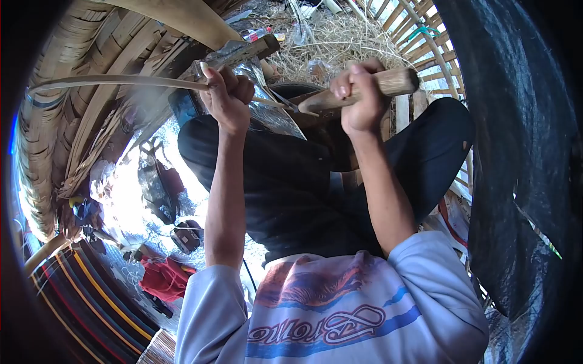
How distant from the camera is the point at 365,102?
0.184 metres

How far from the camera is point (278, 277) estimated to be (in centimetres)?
28.7

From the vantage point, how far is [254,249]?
1.846ft

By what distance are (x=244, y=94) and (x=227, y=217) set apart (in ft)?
0.620

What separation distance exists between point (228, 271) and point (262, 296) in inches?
2.72

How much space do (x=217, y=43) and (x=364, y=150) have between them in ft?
1.426

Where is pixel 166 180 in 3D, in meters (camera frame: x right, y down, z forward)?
(-0.446, 0.005, 0.516)

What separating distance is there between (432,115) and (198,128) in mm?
454

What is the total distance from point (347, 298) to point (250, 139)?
39.5cm

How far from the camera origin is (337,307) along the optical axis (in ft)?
0.650

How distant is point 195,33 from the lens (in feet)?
0.881

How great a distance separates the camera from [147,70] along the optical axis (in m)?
0.303

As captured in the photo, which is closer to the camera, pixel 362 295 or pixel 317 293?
pixel 362 295

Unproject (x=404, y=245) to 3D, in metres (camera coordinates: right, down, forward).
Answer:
(0.183, 0.115, 0.269)

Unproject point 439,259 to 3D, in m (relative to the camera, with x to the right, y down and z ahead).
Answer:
(0.219, 0.126, 0.207)

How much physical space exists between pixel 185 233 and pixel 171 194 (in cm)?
14.2

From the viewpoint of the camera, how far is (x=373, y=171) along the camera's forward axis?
0.859 feet

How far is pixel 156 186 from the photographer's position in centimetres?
48.2

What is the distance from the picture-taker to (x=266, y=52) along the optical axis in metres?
0.426
